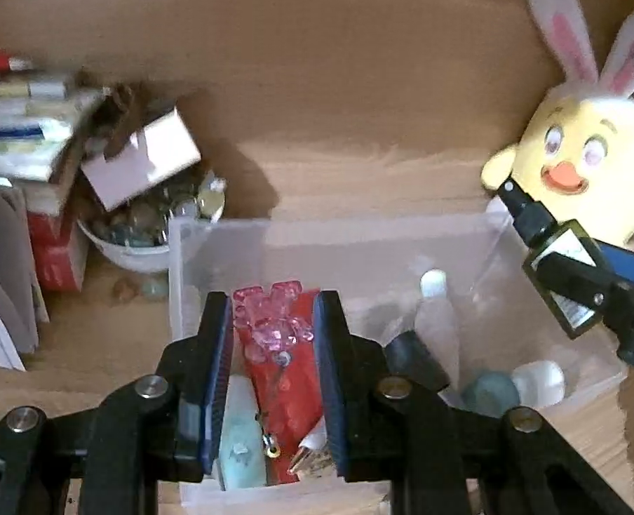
(1) Between point (377, 142) and point (605, 266), which is at greater depth?
(a) point (377, 142)
(b) point (605, 266)
Solution: (a)
(2) Distance from camera: which is greater, point (561, 15) or point (106, 346)?
(a) point (561, 15)
(b) point (106, 346)
Solution: (a)
(3) How far away does point (69, 264) sit from the point where this was shot?
(a) 35.5 cm
(b) 24.6 cm
Solution: (b)
(4) How much distance separates the camera from point (97, 262)?
(a) 87.7 cm
(b) 30.0 cm
(c) 51.2 cm
Solution: (b)
(5) What distance is there between point (561, 15) and point (605, 266)?
(a) 26.2 cm
(b) 56.3 cm
Solution: (a)
(6) How far does the camera sit from point (86, 286)?
(a) 14.5 cm
(b) 7.4 cm
(c) 28.5 cm
(d) 56.1 cm
Solution: (c)
(7) Taking depth into account, what's the distance between point (377, 142) and point (106, 346)?
(a) 28.1 cm
(b) 20.0 cm
Solution: (a)
